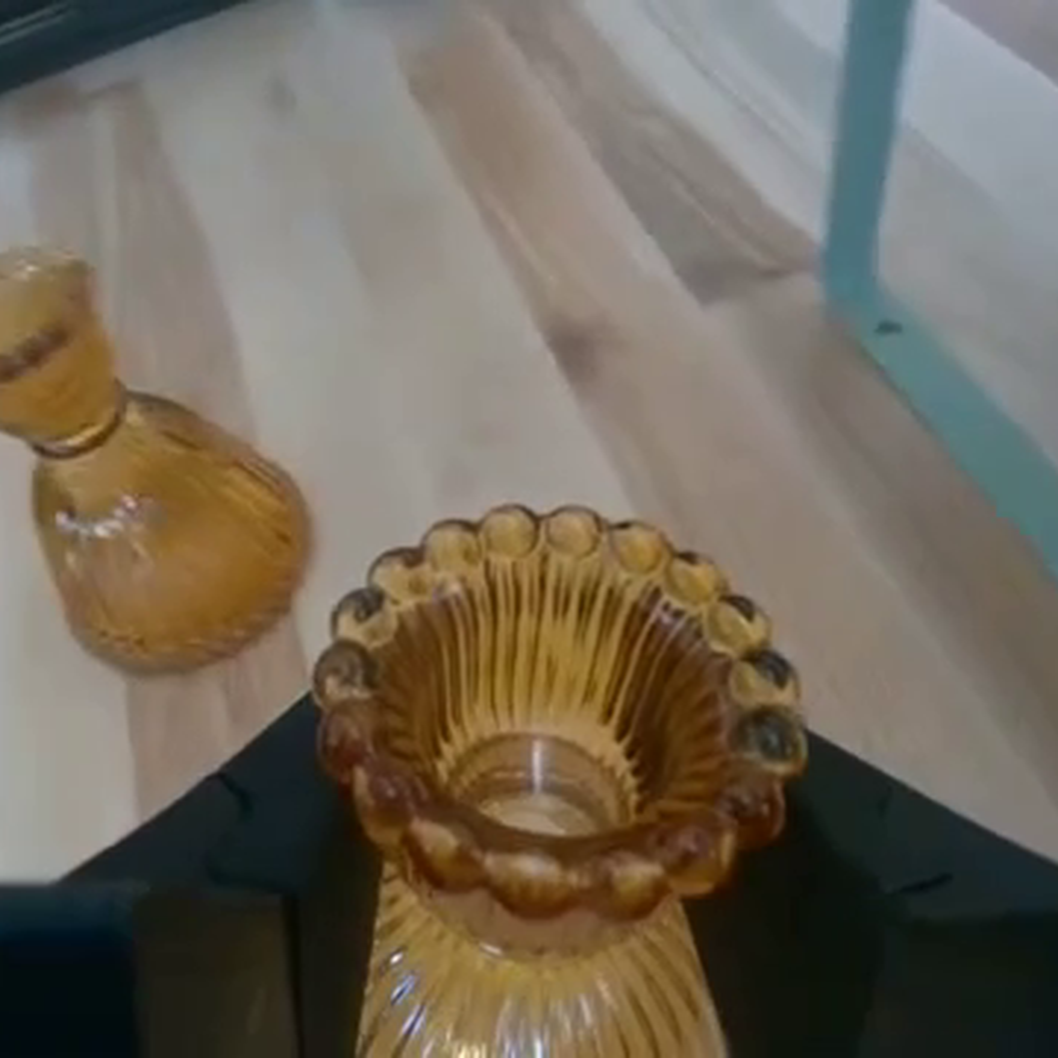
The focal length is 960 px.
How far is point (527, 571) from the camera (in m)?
0.094
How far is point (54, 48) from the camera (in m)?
0.436
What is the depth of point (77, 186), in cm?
37.8
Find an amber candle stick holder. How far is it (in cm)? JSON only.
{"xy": [559, 686], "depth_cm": 9.6}
